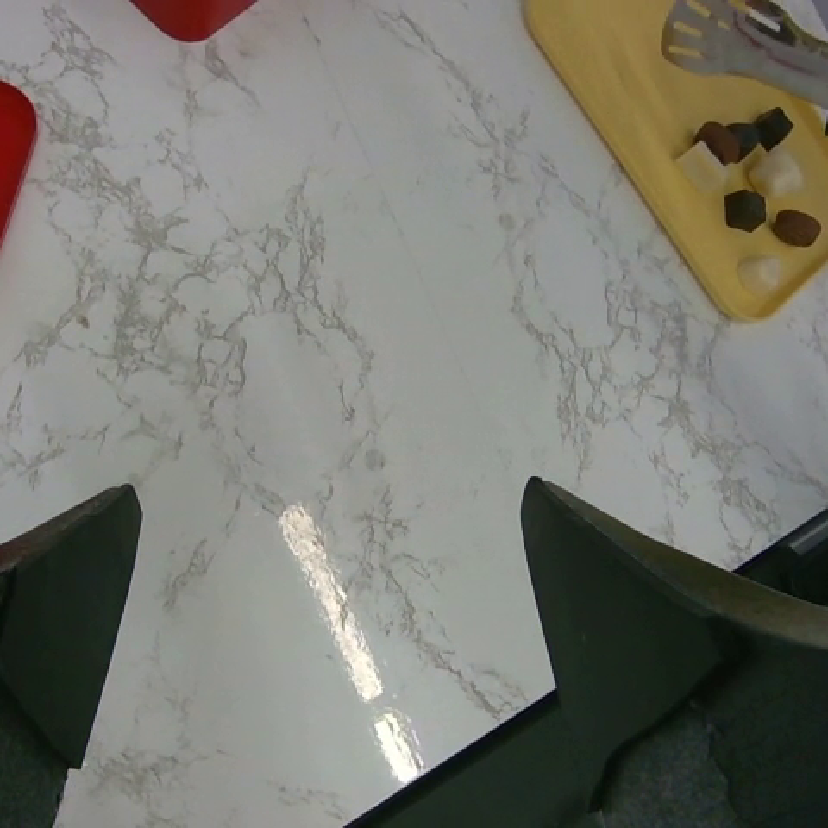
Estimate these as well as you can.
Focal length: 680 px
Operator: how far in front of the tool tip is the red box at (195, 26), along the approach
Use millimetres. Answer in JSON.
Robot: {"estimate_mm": 351}
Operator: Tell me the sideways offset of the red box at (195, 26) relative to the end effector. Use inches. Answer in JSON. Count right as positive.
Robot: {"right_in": -3.1}
